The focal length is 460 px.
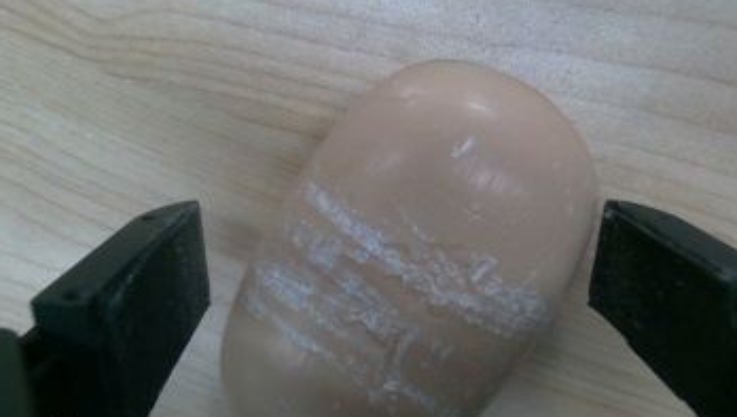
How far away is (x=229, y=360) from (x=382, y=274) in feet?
0.106

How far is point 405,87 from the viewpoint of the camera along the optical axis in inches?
3.06

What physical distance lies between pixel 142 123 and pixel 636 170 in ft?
0.370

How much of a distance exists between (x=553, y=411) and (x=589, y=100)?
0.077 metres

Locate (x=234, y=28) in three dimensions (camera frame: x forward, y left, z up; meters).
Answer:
(0.101, 0.029, 0.039)

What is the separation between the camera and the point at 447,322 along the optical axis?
0.251 ft

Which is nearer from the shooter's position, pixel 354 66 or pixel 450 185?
pixel 450 185

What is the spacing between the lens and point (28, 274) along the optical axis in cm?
11.3

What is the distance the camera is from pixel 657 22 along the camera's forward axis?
0.320 feet

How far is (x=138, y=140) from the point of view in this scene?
0.106m

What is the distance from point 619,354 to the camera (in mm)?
111

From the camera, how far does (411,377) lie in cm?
7.8

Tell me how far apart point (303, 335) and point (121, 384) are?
2.7cm

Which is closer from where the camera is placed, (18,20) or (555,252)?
(555,252)

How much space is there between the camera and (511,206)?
75 millimetres

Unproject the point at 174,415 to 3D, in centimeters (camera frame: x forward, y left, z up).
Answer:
(11.8, 5.0, -5.3)

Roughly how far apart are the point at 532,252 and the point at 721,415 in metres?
0.034

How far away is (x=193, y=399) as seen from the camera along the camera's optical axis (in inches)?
4.61

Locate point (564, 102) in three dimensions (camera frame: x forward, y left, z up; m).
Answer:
(0.101, -0.044, 0.024)

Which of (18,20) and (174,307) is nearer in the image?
(174,307)
